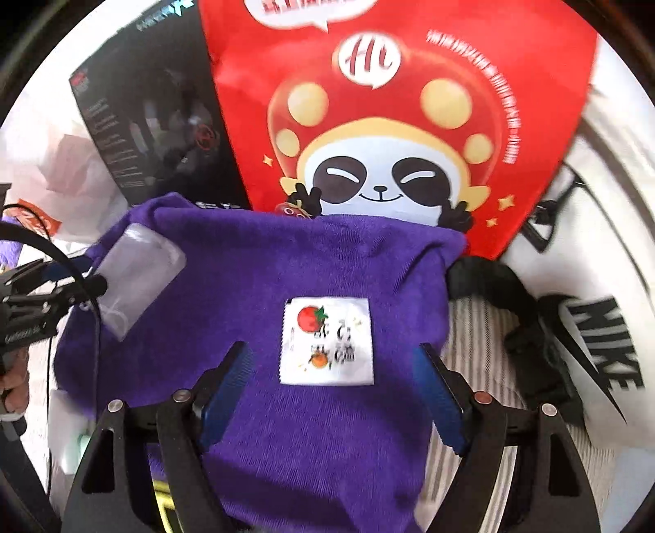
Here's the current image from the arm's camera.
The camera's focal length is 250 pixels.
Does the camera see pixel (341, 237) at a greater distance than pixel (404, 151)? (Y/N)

Y.

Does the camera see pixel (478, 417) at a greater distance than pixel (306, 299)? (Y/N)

N.

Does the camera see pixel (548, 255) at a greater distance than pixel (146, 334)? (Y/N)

N.

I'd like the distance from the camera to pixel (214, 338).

17.3 centimetres or so.

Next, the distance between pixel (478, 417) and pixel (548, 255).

roughly 14.5 centimetres

